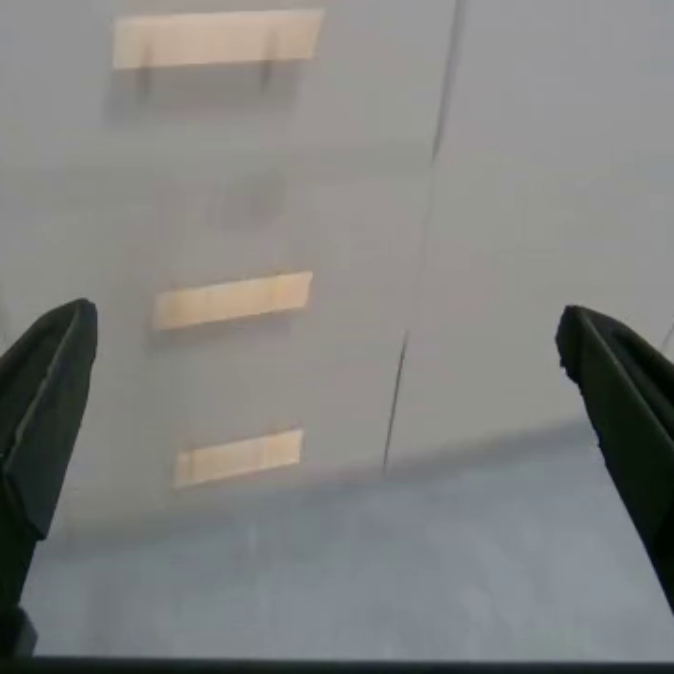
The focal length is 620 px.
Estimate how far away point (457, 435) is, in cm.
86.8
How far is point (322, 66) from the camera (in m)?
0.49
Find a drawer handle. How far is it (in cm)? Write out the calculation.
Pixel: (163, 40)
Endpoints: (116, 43), (318, 34)
Size in the image = √((318 − 116)² + (43 − 34)²) = 202 px
Physical size ≈ 15.2 cm
Depth = focal length × physical size ÷ size in the image = 620 × 15.2 ÷ 202 = 46.7 cm
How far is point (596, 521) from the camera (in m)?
0.83
